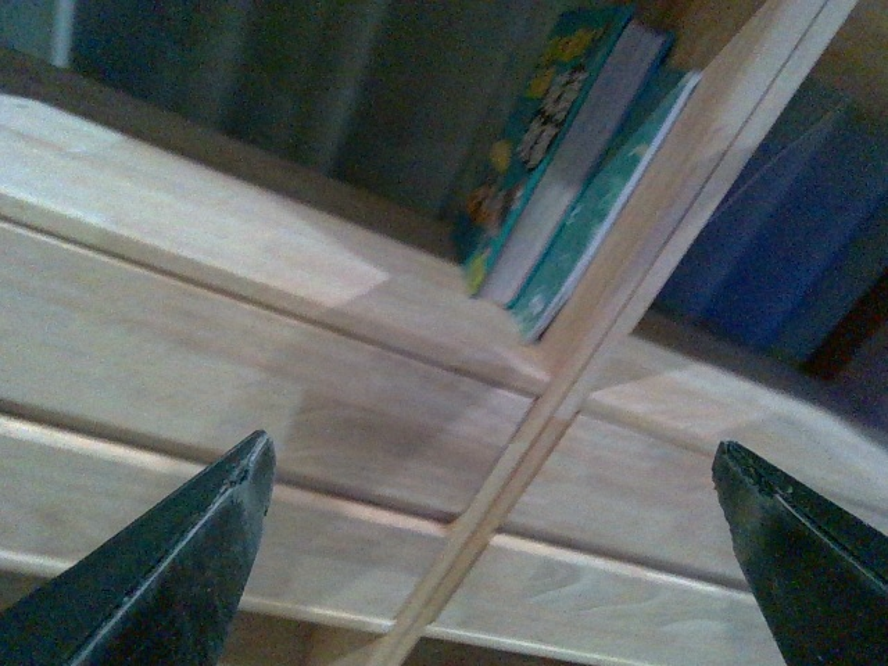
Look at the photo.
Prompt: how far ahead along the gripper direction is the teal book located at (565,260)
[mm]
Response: 336mm.

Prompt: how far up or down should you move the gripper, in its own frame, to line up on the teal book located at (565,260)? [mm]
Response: Down: 96mm.

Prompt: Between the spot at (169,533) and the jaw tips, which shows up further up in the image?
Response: The jaw tips.

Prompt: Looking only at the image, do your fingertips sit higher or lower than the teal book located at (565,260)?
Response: Lower.

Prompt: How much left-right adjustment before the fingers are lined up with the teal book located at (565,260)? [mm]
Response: Right: 89mm.

